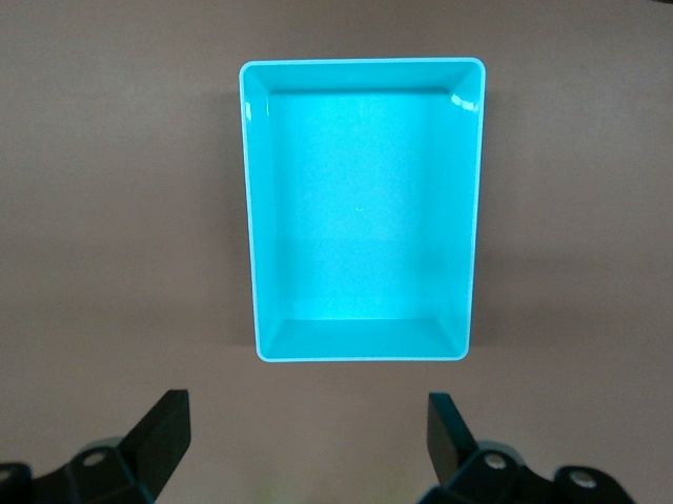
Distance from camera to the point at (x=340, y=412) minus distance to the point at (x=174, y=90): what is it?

It's 3.7 in farther away.

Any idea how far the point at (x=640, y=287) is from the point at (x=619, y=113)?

Roughly 8.2 in in a straight line.

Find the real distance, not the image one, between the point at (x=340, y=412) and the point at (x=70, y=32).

Estimated: 21.3 in.

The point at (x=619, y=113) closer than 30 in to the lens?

Yes

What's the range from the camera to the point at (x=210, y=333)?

The point at (x=210, y=333) sits about 20.0 in away.

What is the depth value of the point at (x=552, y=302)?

That's 19.6 in.

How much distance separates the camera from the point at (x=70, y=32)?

Depth: 16.9 in.

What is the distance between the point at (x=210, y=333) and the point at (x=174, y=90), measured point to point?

It comes to 11.3 in.

